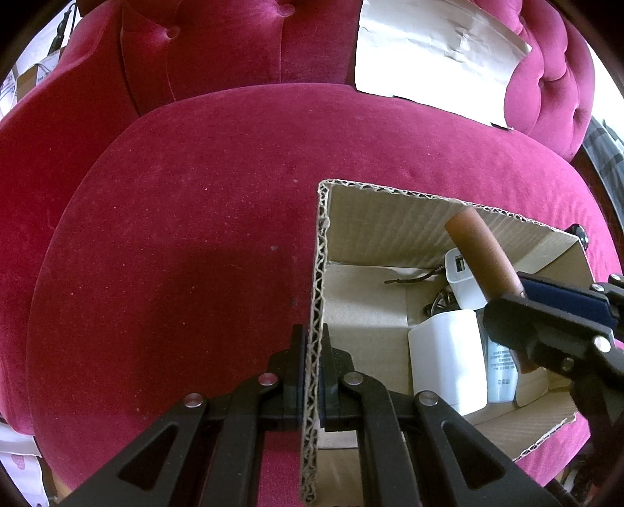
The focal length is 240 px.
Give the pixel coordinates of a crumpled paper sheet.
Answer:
(437, 55)

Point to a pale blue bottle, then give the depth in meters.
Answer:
[501, 371], 0.103 meters

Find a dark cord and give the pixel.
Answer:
(415,280)

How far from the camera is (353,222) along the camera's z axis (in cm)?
11.3

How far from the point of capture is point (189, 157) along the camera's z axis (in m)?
0.20

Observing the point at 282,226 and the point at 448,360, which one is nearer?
the point at 448,360

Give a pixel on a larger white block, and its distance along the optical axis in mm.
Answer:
[449,359], 90 mm

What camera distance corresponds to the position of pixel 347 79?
0.28m

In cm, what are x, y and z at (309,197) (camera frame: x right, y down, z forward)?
(0.1, -5.4, 17.4)

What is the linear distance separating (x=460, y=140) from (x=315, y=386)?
0.32m

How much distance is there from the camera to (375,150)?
0.20 meters

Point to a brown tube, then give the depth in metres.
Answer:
[484,257], 0.074 metres

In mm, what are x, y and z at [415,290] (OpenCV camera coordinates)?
(68, 14, 142)

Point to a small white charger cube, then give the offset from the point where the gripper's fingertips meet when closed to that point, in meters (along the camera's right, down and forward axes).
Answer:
(460, 281), offset (0.081, -0.028, -0.021)

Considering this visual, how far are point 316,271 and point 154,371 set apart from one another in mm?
122

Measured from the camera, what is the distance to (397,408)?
0.07m

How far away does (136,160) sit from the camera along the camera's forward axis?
20.4 centimetres

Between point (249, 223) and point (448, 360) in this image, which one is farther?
point (249, 223)

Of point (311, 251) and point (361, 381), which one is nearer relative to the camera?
point (361, 381)

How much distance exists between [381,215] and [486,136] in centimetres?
31.6

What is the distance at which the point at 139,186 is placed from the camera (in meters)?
0.18

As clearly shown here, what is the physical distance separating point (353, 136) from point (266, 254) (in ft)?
0.50

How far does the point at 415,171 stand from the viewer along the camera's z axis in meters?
0.19
